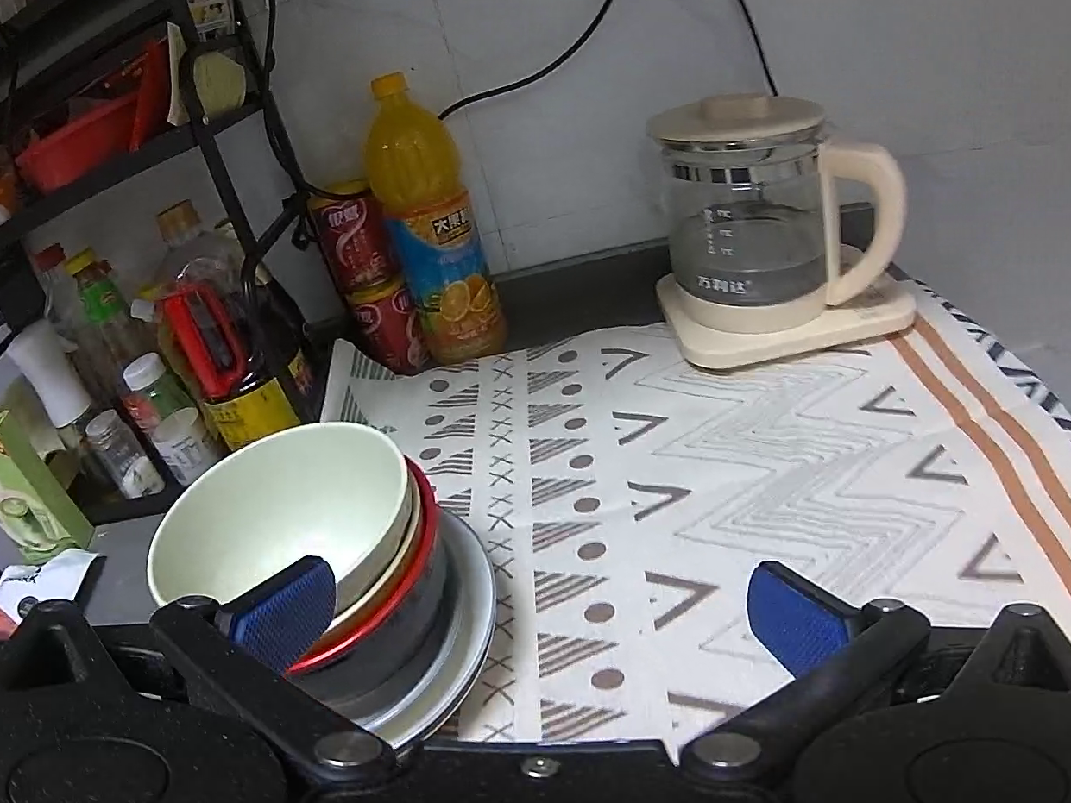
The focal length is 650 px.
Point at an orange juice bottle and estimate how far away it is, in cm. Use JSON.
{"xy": [412, 153], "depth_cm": 50.3}
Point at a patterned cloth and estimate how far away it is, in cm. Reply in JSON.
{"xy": [628, 485], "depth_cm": 44.5}
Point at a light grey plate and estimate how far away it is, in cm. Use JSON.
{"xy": [469, 589], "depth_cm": 34.4}
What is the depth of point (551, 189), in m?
0.617
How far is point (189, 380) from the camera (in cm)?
52.7
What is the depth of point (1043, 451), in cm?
35.5
